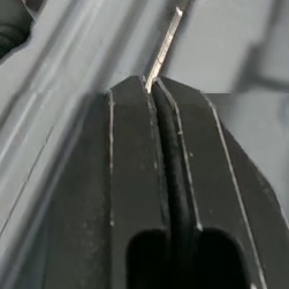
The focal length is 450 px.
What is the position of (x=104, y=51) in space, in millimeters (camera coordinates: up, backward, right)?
(23, -108, -10)

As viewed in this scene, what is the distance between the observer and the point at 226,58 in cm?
11.0

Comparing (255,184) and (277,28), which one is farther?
(277,28)

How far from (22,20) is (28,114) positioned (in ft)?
0.090

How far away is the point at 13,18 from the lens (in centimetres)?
11.0

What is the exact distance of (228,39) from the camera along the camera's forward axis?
11.2 centimetres

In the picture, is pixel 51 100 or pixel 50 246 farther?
pixel 51 100

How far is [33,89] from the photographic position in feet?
0.338

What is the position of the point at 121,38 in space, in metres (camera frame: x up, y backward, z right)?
(0.027, -0.111, -0.006)

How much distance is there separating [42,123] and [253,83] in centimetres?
5.2

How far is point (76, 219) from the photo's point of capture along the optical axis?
0.203 ft

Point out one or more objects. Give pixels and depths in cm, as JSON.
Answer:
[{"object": "thin metal rod", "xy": [174, 28], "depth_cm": 11.6}]

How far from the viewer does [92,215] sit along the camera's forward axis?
0.062 m

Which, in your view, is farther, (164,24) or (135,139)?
(164,24)

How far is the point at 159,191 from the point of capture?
0.063 m

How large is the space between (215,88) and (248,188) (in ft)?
0.139

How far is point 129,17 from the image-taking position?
4.49 inches
